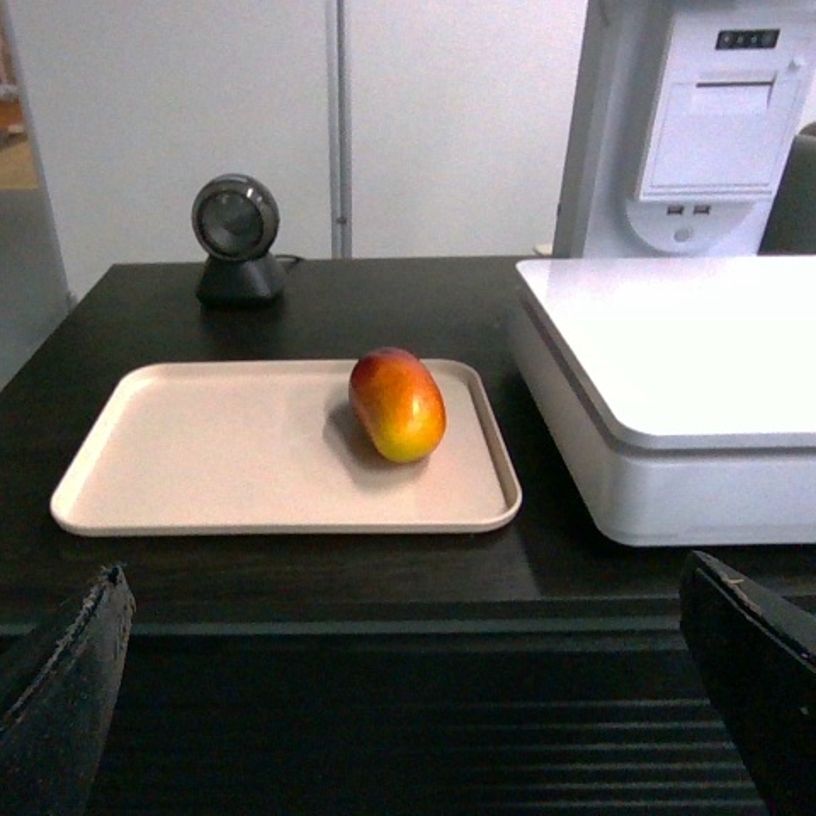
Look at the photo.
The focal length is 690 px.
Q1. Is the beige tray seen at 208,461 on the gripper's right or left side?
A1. left

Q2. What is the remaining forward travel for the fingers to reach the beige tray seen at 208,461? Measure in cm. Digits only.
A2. 33.7

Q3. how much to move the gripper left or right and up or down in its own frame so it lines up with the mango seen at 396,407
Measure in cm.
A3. right: 3.1, down: 15.6

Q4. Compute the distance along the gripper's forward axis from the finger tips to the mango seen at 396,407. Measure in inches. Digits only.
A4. 13.0

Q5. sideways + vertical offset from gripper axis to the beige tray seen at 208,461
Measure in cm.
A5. left: 10.3, down: 20.5

